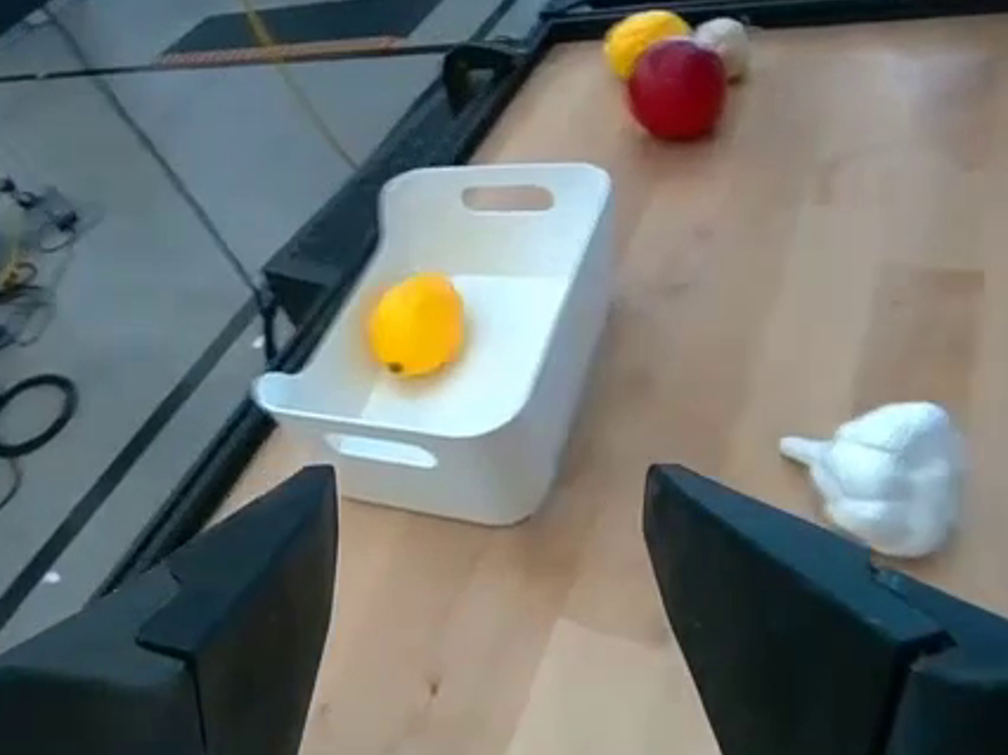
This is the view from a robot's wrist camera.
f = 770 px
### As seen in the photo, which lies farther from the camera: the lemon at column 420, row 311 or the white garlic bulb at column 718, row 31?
The white garlic bulb.

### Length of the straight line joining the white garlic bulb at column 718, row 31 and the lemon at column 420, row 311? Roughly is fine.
Approx. 35 centimeters.

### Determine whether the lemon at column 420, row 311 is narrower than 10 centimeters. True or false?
True.

